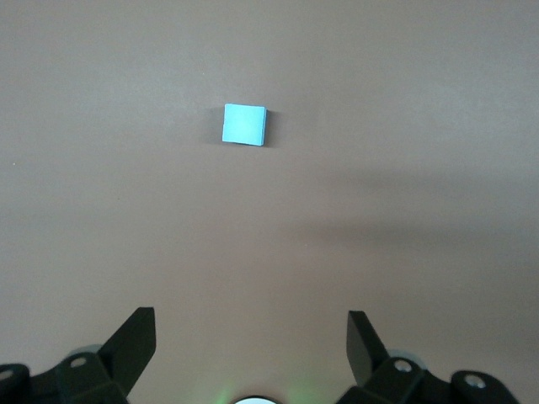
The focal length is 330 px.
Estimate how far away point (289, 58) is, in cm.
53.6
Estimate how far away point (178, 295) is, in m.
0.631
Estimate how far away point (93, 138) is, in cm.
57.4
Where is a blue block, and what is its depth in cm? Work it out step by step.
Position in the image: (244, 125)
Edge pixels: (224, 123), (264, 126)
Size in the image = √((264 − 224)² + (126 − 123)²) = 40 px
True size ≈ 6.2 cm
Distance from the camera = focal length × true size / size in the image = 330 × 6.2 / 40 = 51.1 cm
